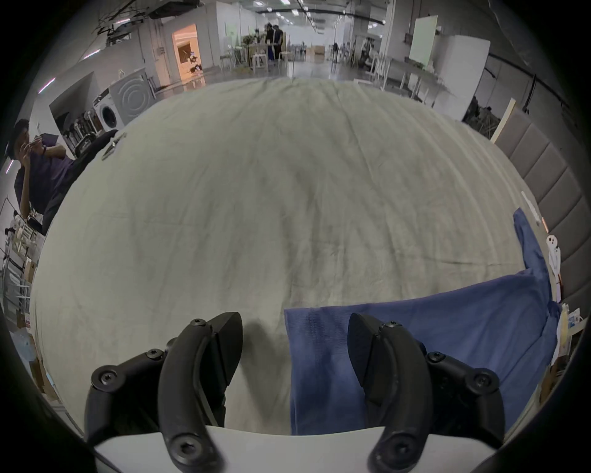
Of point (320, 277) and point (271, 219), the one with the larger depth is point (271, 219).
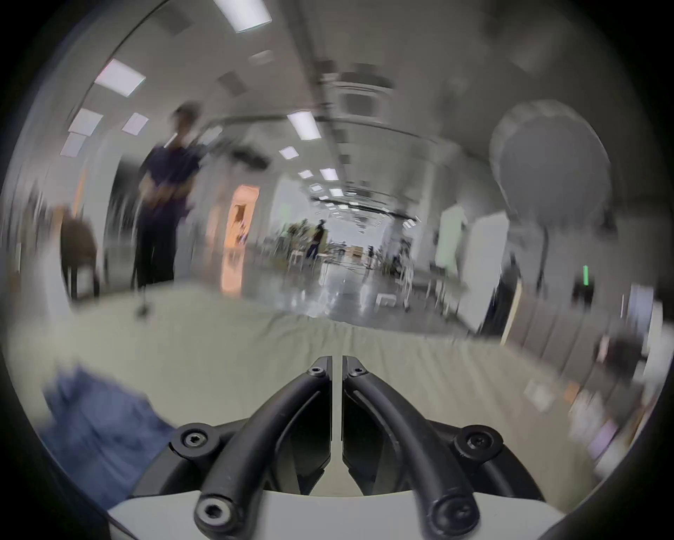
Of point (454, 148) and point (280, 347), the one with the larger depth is point (454, 148).
